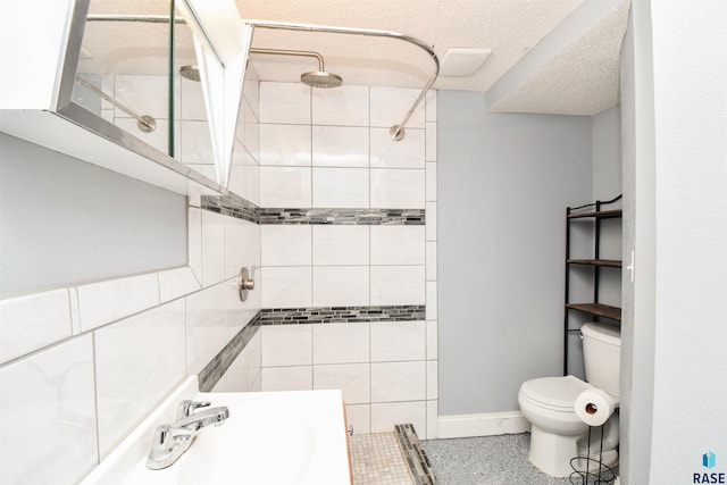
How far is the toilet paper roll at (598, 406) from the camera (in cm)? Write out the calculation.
Edge pixels: (578, 395), (609, 417)
Actual size ≈ 18.8 cm
Apparent size = √((609 − 578)² + (417 − 395)²) = 38 px
Focal length ≈ 330 px
Distance from the camera = focal length × actual size / apparent size = 330 × 18.8 / 38 = 163.3 cm
